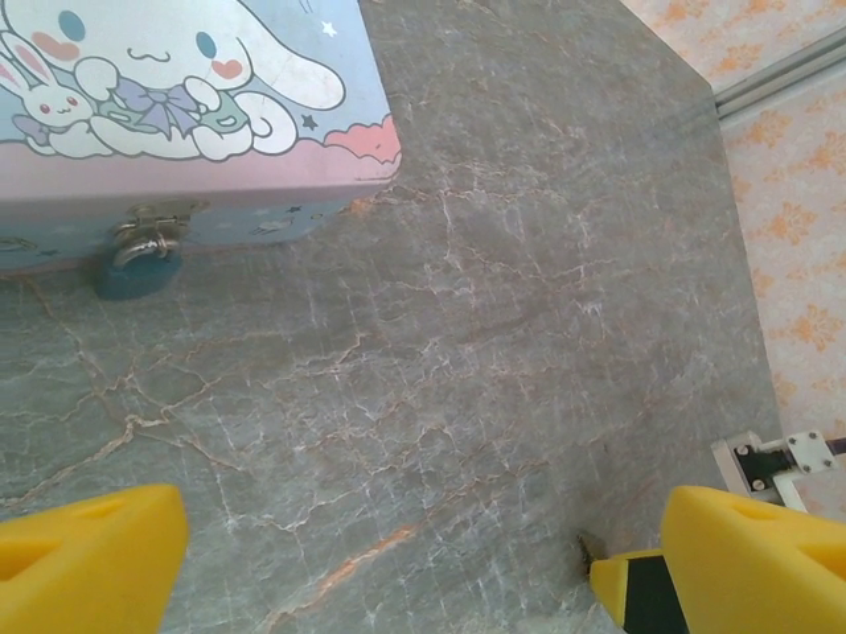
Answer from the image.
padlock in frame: Yes.
